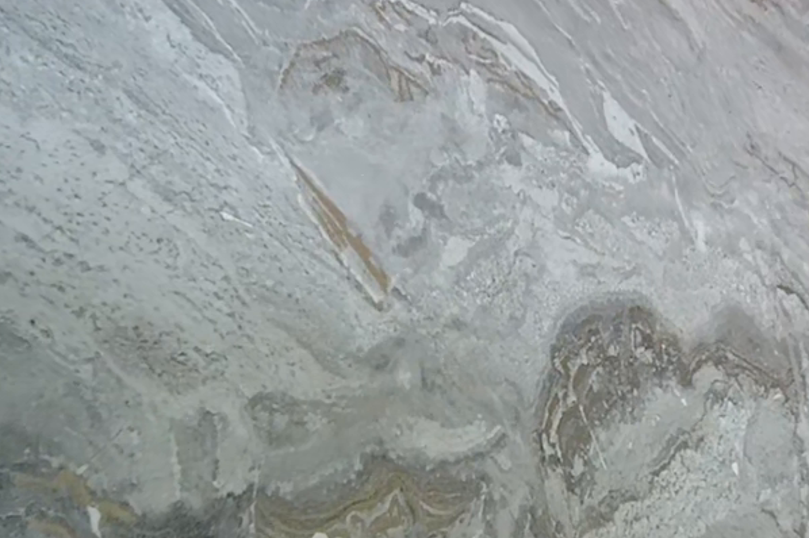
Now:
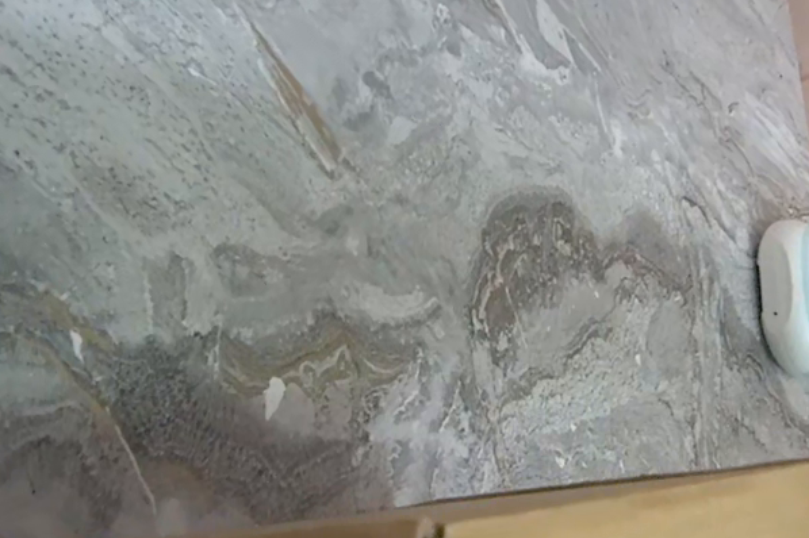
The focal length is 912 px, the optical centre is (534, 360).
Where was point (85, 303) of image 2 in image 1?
[105, 474]
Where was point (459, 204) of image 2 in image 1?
[523, 322]
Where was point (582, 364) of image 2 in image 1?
[670, 480]
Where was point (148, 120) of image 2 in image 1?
[176, 272]
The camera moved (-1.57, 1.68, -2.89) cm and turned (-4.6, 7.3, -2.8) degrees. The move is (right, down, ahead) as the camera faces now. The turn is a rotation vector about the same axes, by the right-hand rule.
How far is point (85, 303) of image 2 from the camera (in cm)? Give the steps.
Same point in image 1: (105, 474)
Lens distortion: small, but non-square pixels can throw off triangulation
Depth by eye ≈ 23.6 cm
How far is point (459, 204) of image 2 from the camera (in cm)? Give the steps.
Same point in image 1: (523, 322)
Lens distortion: small, but non-square pixels can throw off triangulation
Depth by eye ≈ 37.1 cm
